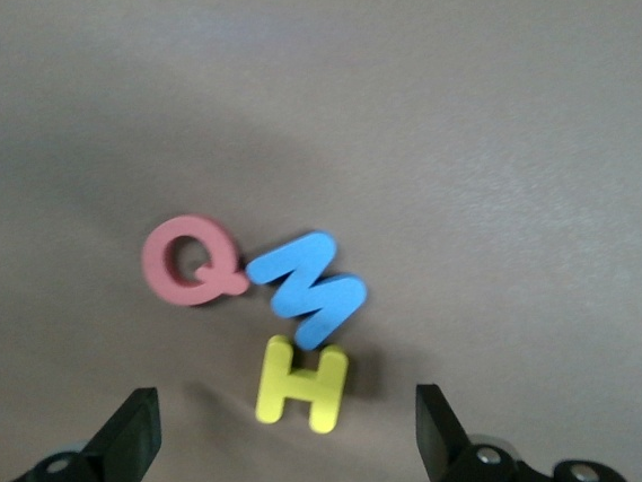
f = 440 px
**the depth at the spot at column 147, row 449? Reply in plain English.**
Maybe 139 millimeters.

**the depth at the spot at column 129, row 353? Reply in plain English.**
Maybe 166 millimeters.

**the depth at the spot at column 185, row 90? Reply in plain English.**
Maybe 153 millimeters.

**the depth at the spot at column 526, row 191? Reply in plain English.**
Maybe 157 millimeters.

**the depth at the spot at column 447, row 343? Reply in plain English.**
Maybe 165 millimeters.

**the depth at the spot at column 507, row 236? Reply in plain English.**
Maybe 159 millimeters.

